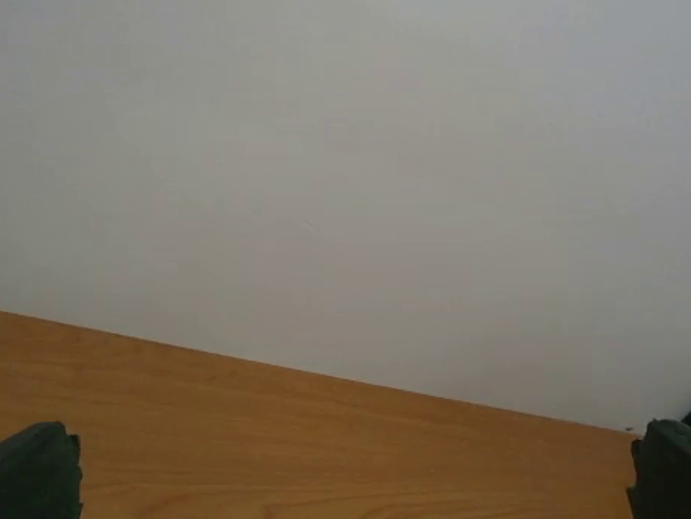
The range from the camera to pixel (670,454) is 84 mm.
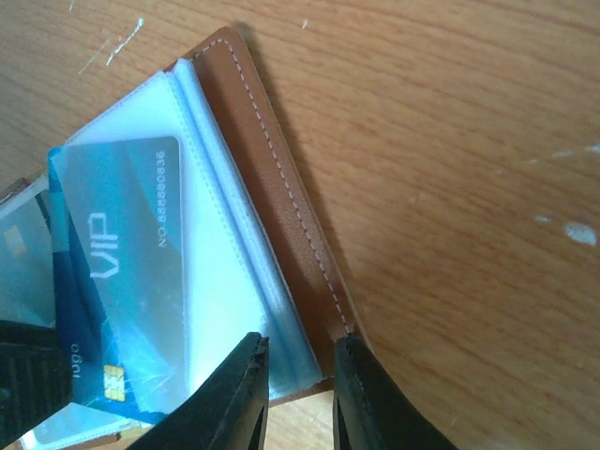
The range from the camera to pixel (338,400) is 90 mm.
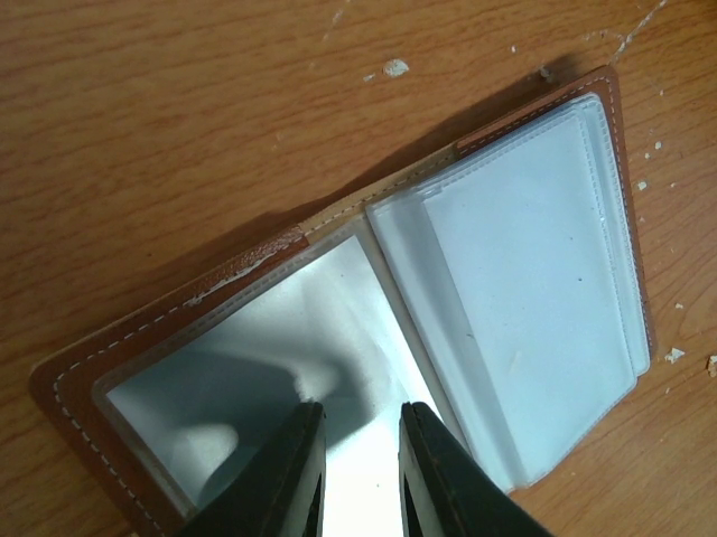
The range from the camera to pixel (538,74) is 123 mm.
